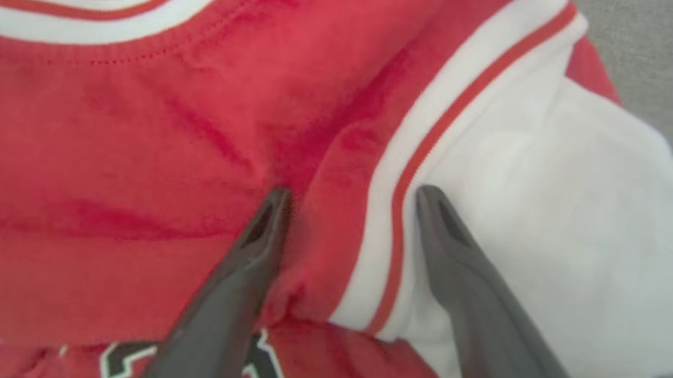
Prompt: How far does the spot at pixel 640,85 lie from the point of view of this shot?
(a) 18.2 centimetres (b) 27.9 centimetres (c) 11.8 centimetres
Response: (c) 11.8 centimetres

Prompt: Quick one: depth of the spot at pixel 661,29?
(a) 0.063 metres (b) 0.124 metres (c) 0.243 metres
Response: (b) 0.124 metres

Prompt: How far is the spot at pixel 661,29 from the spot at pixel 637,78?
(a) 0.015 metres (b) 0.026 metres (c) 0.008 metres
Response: (b) 0.026 metres

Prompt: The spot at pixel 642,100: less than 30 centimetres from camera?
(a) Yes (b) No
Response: (a) Yes

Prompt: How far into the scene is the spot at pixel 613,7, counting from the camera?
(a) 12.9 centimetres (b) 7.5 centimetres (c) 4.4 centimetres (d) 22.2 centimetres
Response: (a) 12.9 centimetres

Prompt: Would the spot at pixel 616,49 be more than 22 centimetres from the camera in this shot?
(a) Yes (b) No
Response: (b) No

